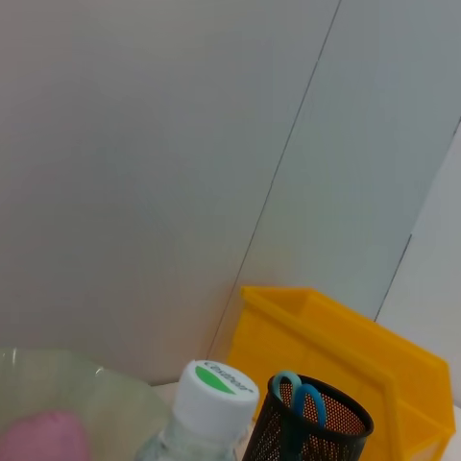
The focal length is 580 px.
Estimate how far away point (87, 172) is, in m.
0.45
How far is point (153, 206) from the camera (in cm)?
50.9
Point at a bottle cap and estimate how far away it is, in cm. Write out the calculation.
Location: (216, 398)
Edge pixels: (178, 388), (252, 413)
Apparent size = √((252 - 178)² + (413 - 388)²) = 78 px
Real size ≈ 3.0 cm
Distance from the camera = focal length · real size / apparent size = 580 · 3.0 / 78 = 22.3 cm
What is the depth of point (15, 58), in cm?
37.4
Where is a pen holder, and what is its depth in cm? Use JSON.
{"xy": [285, 436], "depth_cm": 40.5}
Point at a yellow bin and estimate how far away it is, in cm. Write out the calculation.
Location: (291, 328)
Edge pixels: (240, 320), (450, 436)
Apparent size = √((450 - 240)² + (436 - 320)²) = 240 px
Real size ≈ 23.9 cm
Distance from the camera = focal length · real size / apparent size = 580 · 23.9 / 240 = 57.8 cm
